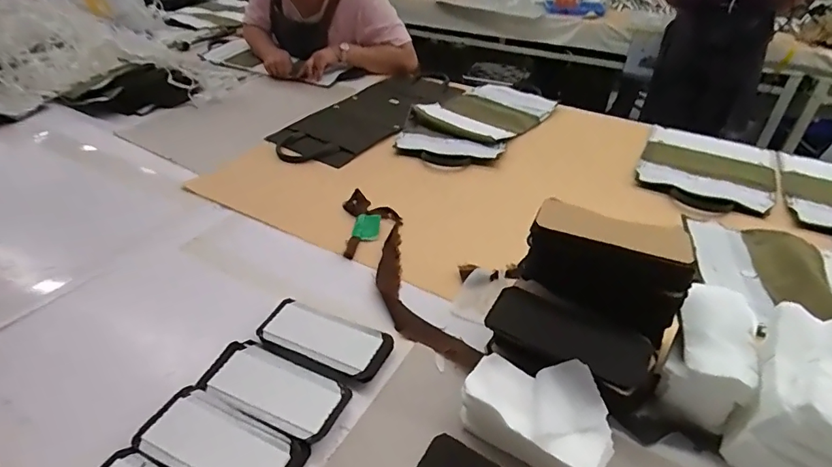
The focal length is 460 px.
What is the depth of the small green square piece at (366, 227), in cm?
80.7
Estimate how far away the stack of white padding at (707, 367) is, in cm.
53.2
